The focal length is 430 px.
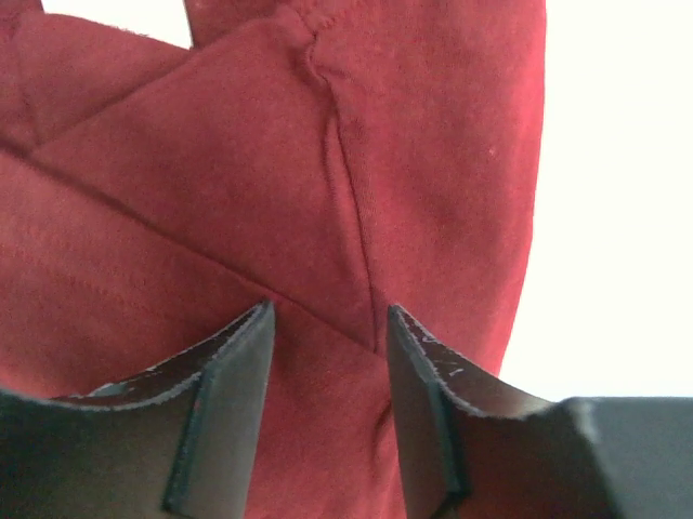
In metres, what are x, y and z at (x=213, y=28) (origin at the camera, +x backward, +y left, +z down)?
(-0.117, 0.036, -0.065)

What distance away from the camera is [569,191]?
20.5 centimetres

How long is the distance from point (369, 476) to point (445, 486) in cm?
13.4

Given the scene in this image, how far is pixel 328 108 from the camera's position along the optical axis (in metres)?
0.14

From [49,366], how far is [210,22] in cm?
11.3

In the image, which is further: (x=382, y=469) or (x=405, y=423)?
(x=382, y=469)

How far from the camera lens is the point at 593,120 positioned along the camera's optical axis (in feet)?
0.64

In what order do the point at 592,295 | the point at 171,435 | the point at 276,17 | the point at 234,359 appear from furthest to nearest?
the point at 592,295
the point at 276,17
the point at 234,359
the point at 171,435

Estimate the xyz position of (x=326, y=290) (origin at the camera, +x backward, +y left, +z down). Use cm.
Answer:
(-15.1, 0.7, 1.0)

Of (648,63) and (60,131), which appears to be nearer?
(60,131)

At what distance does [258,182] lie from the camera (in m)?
0.13

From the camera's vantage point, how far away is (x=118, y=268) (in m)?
0.13

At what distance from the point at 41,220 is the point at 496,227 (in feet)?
0.50

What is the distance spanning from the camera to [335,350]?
0.16 m

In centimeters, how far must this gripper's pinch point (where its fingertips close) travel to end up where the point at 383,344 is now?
3.0

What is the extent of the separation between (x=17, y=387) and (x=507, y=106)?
0.613ft

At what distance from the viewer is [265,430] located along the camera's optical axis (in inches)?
6.42

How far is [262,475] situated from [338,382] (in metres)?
0.05

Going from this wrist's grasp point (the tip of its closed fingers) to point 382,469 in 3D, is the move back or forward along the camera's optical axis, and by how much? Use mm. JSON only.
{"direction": "forward", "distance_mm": 34}

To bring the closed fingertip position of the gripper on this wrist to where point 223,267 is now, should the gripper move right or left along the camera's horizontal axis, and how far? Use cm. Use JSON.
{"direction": "left", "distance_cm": 3.4}

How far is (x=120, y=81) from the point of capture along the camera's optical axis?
0.11m

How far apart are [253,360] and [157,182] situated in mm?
60

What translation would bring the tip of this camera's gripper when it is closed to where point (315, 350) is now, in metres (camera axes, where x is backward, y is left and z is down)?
(-0.009, 0.005, 0.015)

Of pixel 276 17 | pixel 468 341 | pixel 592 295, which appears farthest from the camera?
pixel 592 295

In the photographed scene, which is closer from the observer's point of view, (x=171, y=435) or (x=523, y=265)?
(x=171, y=435)

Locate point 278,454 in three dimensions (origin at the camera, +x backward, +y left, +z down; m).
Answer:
(-0.167, 0.026, 0.076)

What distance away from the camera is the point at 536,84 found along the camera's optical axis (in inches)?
6.31
